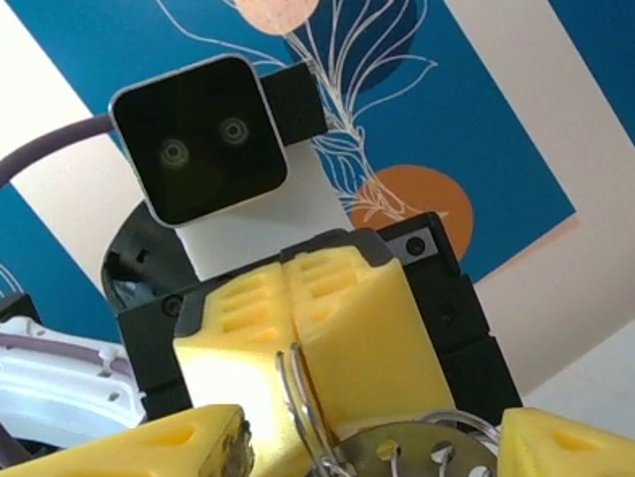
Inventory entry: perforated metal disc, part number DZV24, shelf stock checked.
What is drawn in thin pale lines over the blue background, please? A leafy plant
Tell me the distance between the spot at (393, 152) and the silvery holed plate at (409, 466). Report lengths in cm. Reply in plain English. Straight-line distance, the spot at (393, 152) to the silvery holed plate at (409, 466): 67.2 cm.
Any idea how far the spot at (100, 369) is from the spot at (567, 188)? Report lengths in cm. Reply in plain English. The spot at (567, 188) lies at a distance from the spot at (100, 369) of about 61.6 cm.
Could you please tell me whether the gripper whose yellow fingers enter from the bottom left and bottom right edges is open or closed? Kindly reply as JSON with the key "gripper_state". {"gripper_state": "open"}
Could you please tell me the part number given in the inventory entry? The part number is DZV24.
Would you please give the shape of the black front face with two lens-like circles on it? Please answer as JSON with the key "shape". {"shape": "square with rounded corners"}
